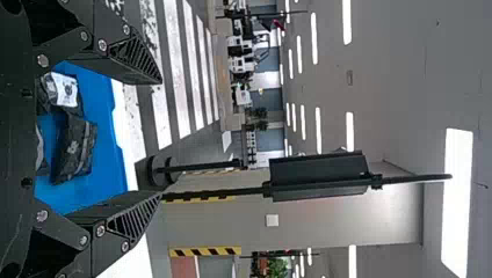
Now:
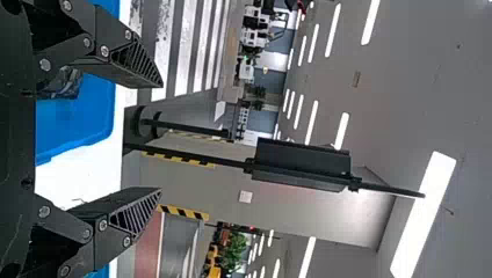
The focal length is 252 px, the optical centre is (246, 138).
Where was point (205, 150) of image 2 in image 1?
[221, 183]
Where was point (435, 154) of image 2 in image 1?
[449, 131]
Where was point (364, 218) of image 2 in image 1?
[398, 213]
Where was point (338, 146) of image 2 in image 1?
[350, 147]
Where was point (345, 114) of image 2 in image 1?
[348, 113]
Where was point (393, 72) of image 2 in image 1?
[383, 62]
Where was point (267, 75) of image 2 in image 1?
[264, 95]
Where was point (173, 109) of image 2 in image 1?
[182, 151]
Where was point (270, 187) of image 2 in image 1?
[294, 204]
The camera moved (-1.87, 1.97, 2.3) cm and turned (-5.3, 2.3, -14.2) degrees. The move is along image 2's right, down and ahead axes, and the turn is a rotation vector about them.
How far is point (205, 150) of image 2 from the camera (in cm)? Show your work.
In image 1: (221, 183)
Lens distortion: small
Without the rotation = (221, 183) rotated by (5.3, -2.3, 14.2) degrees = (204, 151)
Parallax in x = 204 − 205 = -1 px, too small to triangulate
Depth by eye ≈ 285.4 cm
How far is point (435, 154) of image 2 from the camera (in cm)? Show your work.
In image 1: (449, 131)
Lens distortion: small
Without the rotation = (449, 131) rotated by (5.3, -2.3, 14.2) degrees = (431, 156)
Parallax in x = 431 − 435 = -4 px, too small to triangulate
Depth by eye ≈ 212.0 cm
